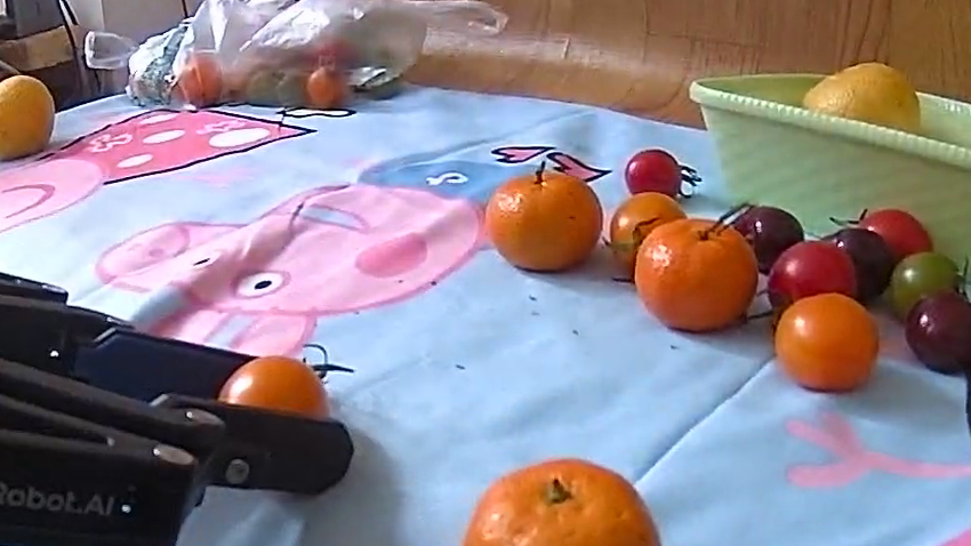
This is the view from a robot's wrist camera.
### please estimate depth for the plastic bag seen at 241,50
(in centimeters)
58.5 cm.

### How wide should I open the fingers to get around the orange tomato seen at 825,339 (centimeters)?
3.0 cm.

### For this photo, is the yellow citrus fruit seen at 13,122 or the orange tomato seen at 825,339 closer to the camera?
The orange tomato.

